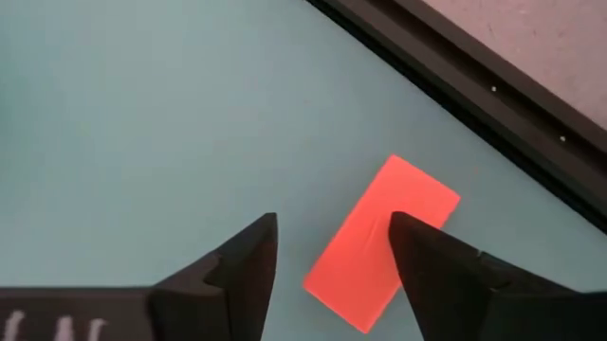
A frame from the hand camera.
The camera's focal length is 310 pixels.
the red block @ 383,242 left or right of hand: right
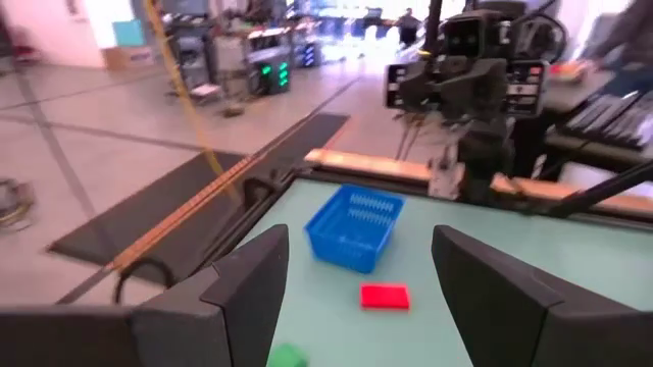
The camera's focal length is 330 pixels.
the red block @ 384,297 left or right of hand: right
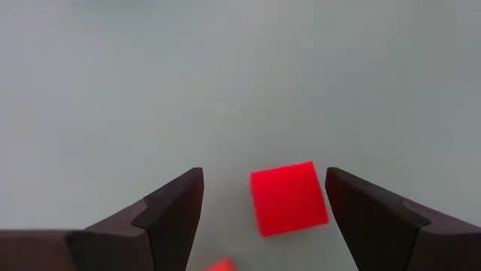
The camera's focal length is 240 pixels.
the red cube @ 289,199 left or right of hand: right
